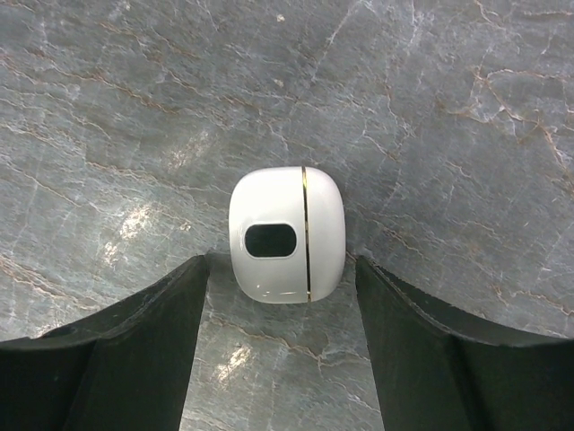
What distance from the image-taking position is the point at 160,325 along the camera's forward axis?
0.307 feet

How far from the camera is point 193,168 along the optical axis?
0.150 metres

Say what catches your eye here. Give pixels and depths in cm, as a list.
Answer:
- white charging case (285,235): 12.8 cm

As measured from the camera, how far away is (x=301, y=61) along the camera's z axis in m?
0.146

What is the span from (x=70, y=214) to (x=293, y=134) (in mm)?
103

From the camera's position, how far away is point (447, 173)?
0.149 meters

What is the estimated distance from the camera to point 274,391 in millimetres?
158

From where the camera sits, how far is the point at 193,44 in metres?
0.146

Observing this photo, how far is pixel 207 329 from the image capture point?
15.6 cm

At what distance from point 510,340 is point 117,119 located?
0.155 metres

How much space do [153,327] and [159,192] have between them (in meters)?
0.076

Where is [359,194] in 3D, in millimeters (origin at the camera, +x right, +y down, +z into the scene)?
(32, -9, 150)

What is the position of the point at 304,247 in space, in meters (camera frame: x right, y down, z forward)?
(0.007, 0.011, 0.128)

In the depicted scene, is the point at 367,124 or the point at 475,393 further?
the point at 367,124

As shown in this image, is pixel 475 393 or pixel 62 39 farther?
pixel 62 39

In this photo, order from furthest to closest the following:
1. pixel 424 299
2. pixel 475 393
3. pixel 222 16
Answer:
pixel 222 16, pixel 424 299, pixel 475 393

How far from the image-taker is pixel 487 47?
14.5 centimetres

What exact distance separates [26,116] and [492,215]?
20.5 centimetres
